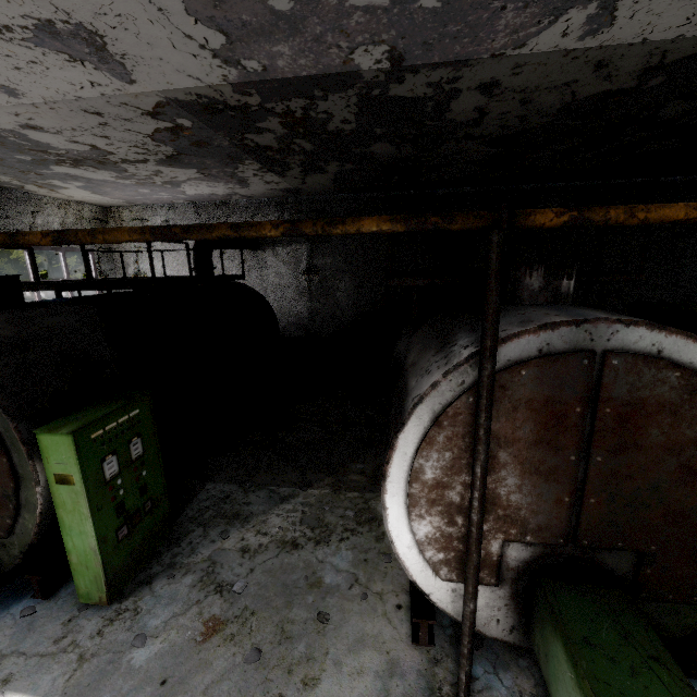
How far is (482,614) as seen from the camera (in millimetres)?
3740

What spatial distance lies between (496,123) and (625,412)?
6.55 metres

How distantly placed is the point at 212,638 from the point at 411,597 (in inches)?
96.0

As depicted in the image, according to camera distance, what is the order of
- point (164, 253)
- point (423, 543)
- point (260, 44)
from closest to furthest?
point (423, 543) → point (260, 44) → point (164, 253)

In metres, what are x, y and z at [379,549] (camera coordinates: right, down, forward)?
(0.47, 3.05, 5.30)

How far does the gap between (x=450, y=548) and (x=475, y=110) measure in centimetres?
714

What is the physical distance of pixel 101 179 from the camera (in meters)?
10.6

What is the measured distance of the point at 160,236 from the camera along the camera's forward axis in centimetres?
279

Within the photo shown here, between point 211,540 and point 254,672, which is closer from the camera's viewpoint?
point 254,672

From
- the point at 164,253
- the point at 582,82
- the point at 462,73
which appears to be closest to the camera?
the point at 462,73

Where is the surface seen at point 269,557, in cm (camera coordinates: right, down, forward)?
(-118, 312, 521)

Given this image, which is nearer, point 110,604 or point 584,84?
point 110,604

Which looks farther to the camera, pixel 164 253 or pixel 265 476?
pixel 164 253

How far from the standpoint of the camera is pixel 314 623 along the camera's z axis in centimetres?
423

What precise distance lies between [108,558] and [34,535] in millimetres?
934

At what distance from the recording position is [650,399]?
294 centimetres

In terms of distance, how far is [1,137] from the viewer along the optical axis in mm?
7152

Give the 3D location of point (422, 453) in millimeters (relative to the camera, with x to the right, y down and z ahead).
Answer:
(705, 1008, 3344)

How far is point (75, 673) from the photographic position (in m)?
3.77

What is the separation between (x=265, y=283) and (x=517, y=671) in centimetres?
1411

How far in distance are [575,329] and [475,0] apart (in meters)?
3.66

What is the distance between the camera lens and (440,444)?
3.30m

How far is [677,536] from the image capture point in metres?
3.20
